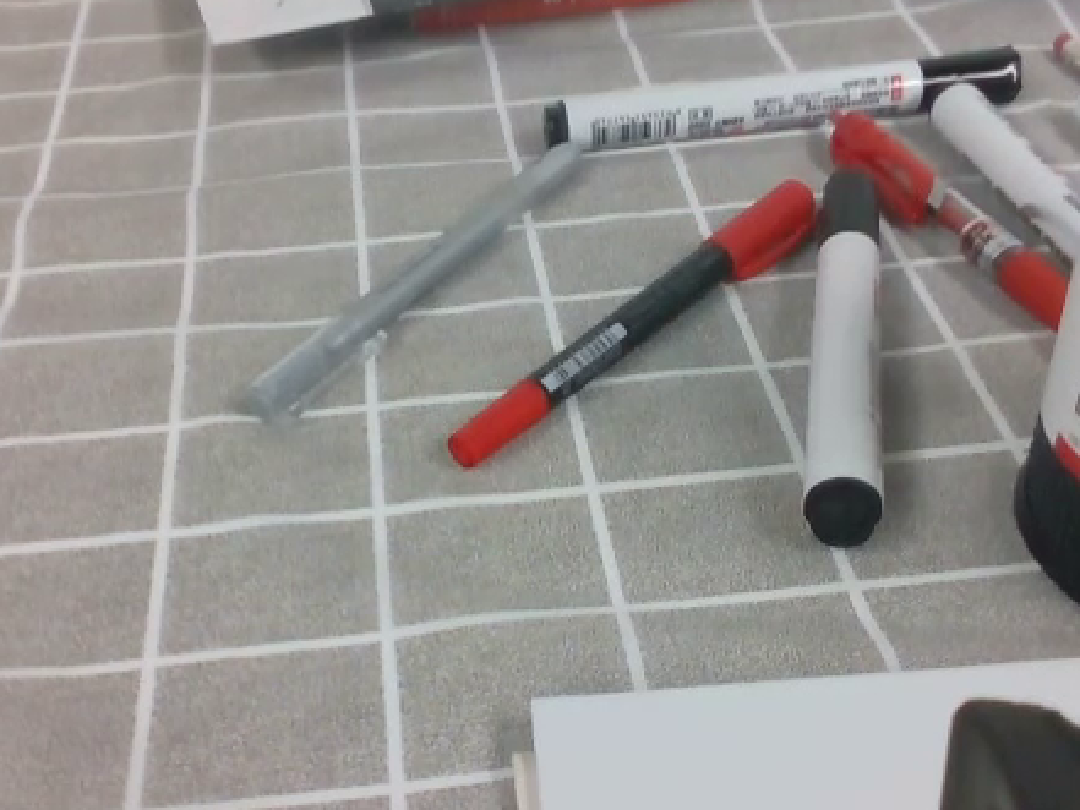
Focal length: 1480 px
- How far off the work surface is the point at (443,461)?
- 0.0 cm
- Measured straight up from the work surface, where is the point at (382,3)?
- 2.0 cm
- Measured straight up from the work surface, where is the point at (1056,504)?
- 1.7 cm
